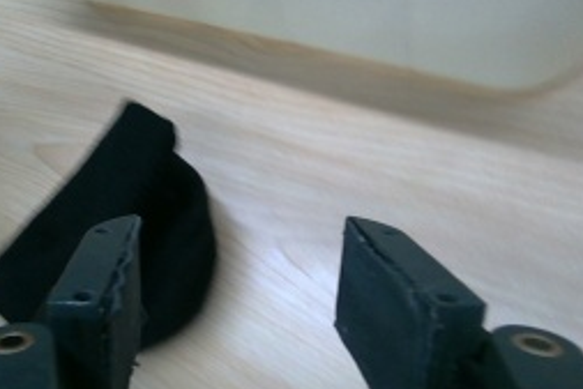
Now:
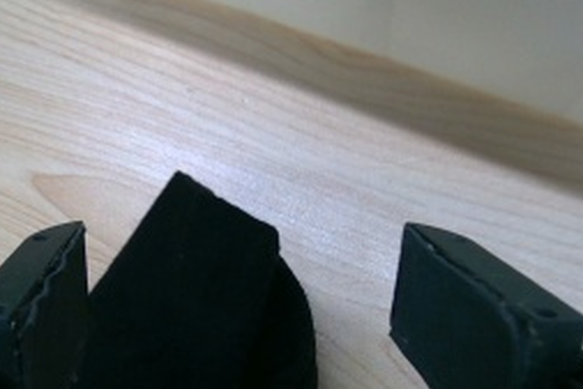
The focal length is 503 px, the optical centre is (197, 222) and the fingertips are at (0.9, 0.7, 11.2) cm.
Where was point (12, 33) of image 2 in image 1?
[33, 52]
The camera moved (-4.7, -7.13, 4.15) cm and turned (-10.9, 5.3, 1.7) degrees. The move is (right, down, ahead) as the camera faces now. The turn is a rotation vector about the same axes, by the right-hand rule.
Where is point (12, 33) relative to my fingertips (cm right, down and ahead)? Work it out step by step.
Same point in image 1: (33, 52)
Lens distortion: small
Without the rotation = (33, 52) rotated by (10.9, -5.3, -1.7) degrees = (-45, -66)
Shift in y = -66 - 33 = -99 px
Pixels from centre = -66 - 222 = -288 px
Depth = (focal length * move down - pixels from centre * move ahead) / shift = (503 * (-7.13) - (-288) * 4.15) / (-99) = (-3586.39 - (-1195.2)) / (-99) = -2391.19 / (-99) = 24.2 cm
Right of the camera = (x - centre x) * depth / focal length = (12 - 197) * 24.2 / 503 = -8.9 cm
Down from the camera = (y - centre y) * depth / focal length = (33 - 222) * 24.2 / 503 = -9.1 cm
From the fingertips = (right, down, depth) - fingertips = (-8.9, -9.1, 24.2) - (0.9, 0.7, 11.2) = (-9.8, -9.8, 13.0) cm
Would closing now pinch that exact spot? no
